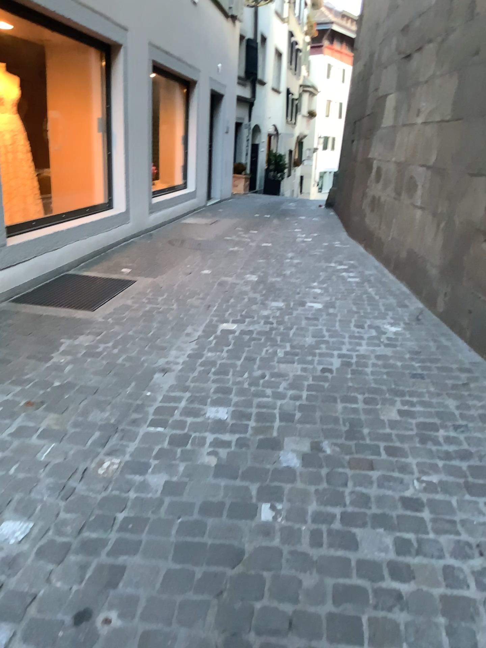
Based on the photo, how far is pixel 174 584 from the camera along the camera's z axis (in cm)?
151

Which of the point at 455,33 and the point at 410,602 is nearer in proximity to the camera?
the point at 410,602

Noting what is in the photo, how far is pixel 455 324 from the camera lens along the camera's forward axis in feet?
11.9

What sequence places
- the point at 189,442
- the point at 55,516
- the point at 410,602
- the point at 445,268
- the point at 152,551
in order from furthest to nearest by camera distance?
the point at 445,268
the point at 189,442
the point at 55,516
the point at 152,551
the point at 410,602

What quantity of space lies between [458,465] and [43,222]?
3552 millimetres

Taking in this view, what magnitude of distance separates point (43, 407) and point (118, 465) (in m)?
0.59

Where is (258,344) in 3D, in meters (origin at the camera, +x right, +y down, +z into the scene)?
(0.10, 0.16, 3.21)

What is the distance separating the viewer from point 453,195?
12.9 feet

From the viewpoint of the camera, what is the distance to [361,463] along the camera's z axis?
2072 mm

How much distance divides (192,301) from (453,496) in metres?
2.48

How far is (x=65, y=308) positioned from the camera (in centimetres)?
367

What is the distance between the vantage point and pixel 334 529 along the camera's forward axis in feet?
5.66

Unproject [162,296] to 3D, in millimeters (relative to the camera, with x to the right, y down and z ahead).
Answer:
(-607, -157, 4082)

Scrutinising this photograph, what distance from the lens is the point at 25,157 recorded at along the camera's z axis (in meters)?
3.91

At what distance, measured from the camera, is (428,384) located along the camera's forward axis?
8.99 ft

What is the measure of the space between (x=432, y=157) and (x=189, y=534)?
372cm

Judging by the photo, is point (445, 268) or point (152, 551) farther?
point (445, 268)

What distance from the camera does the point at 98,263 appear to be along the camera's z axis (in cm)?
496

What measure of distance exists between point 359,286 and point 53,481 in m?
3.17

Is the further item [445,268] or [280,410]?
[445,268]

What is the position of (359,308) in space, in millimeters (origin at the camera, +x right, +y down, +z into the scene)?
(849, -58, 3891)

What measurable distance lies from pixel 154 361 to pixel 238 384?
526mm

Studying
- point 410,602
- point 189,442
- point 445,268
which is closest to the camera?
point 410,602
